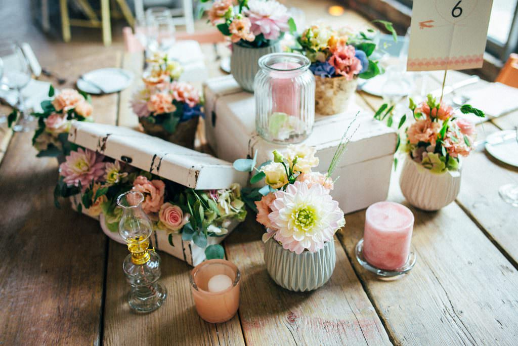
Estimate the physical length of the glass jar candle holder @ <285, 98> from the picture. Somewhere around 5.3 inches.
Please, the length of the miniature glass oil lamp? around 6.5 inches
Planning a pinch grasp: is the white ceramic pot with floral arrangement @ <298, 216> narrower than the 2.4 inches finger gap? Write 1 for yes and 0 for no. 0
Give me the width of the miniature glass oil lamp, please. Something like 1.7 inches.
Give the 3D distance separating the white vintage box with lid @ <325, 136> and the miniature glass oil lamp @ <139, 255>. Estimated: 13.2 inches.
How wide is the glass jar candle holder @ <285, 98> where the fingers would close on it? The glass jar candle holder @ <285, 98>: about 3.5 inches.
How far from the flower arrangement @ <156, 201> is the white ceramic pot with floral arrangement @ <298, 216>? It comes to 9.0 inches.
